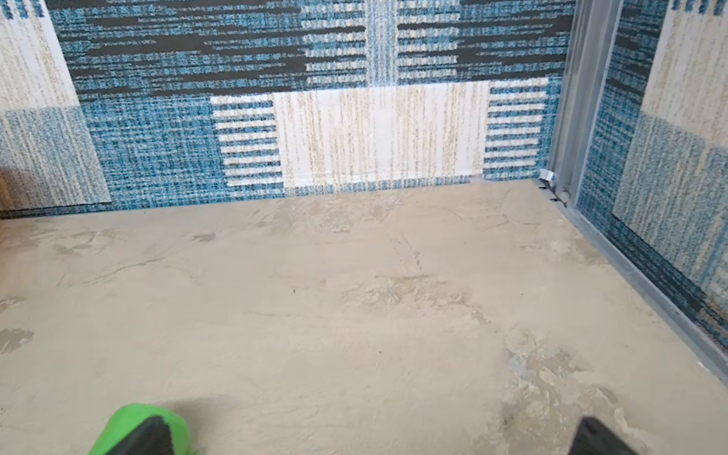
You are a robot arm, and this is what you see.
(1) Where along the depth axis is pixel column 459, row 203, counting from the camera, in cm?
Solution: 45 cm
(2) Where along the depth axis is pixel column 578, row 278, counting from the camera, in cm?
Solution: 35 cm
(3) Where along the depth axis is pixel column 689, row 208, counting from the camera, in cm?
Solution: 35 cm
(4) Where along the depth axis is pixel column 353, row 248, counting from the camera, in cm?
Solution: 40 cm
